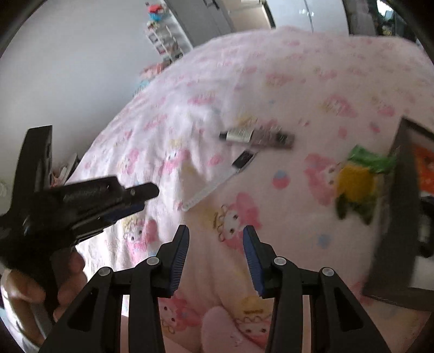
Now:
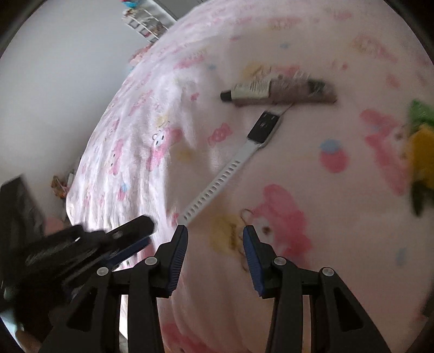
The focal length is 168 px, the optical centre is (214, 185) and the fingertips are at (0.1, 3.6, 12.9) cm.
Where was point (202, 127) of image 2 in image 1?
[204, 154]
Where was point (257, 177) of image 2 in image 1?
[233, 188]
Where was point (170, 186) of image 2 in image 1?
[178, 188]
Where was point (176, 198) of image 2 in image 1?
[181, 195]
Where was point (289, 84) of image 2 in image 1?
[264, 134]
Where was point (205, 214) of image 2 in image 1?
[199, 206]
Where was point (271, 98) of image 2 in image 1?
[251, 142]
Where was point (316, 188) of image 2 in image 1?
[266, 196]
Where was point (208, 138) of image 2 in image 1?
[207, 161]
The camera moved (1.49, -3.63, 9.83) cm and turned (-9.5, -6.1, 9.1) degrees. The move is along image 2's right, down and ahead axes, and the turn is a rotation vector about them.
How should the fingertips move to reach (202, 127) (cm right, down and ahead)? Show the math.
Match in image 1: (204, 154)
Lens distortion: small
Corrected for the turn = (204, 154) rotated by (9.5, 6.1, -9.1) degrees = (215, 125)
Parallax in x = 215 - 202 = 13 px
Pixels from centre = 215 - 214 = 1 px
Depth = (focal length · move right - pixels from centre · move ahead) / parallax = (168 · 1.49 - 1 · 9.83) / 13 = (250.32 - 9.83) / 13 = 240.49 / 13 = 18.5 cm
Right of the camera ≈ -1.3 cm
Down from the camera ≈ -6.7 cm
From the fingertips = (right, down, depth) - fingertips = (-1.3, -6.7, 18.5) - (0.1, 3.6, 12.9) = (-1.4, -10.3, 5.6) cm
Between the fingers? no
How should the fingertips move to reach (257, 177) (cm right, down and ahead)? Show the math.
Match in image 1: (233, 188)
Lens distortion: small
Corrected for the turn = (233, 188) rotated by (9.5, 6.1, -9.1) degrees = (250, 155)
Parallax in y = 155 - 177 = -22 px
Pixels from centre = 155 - 185 = -30 px
Depth = (focal length · move down - pixels from centre · move ahead) / parallax = (168 · (-3.63) - (-30) · 9.83) / (-22) = (-609.84 - (-294.9)) / (-22) = -314.94 / (-22) = 14.3 cm
Right of the camera = (x - centre x) · depth / focal length = (257 - 214) · 14.3 / 168 = 3.7 cm
Down from the camera = (y - centre y) · depth / focal length = (177 - 185) · 14.3 / 168 = -0.7 cm
From the fingertips = (right, down, depth) - fingertips = (3.7, -0.7, 14.3) - (0.1, 3.6, 12.9) = (3.6, -4.3, 1.4) cm
Between the fingers? no
